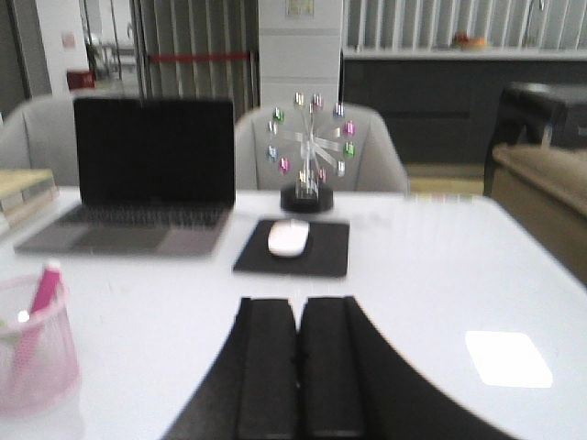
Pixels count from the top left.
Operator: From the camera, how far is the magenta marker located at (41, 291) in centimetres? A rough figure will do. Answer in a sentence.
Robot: In camera coordinates, the magenta marker located at (41, 291) has a depth of 42 cm.
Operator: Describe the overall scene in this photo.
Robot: A white table holds an open laptop, a computer mouse on a dark pad, a decoration with colorful shiny balls, and a pinkish translucent cup with a pink stick-like item in it. Pale rounded chairs stand behind the table, with cabinets in the background. Dark gripper fingers reach in from the bottom of the view.
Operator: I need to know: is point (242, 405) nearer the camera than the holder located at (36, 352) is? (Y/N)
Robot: Y
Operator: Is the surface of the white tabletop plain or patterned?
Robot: Plain
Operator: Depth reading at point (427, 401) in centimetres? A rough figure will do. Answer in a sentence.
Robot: Along the camera's viewing axis, point (427, 401) is 8 cm out.
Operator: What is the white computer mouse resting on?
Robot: The mouse is resting on a dark mouse pad.
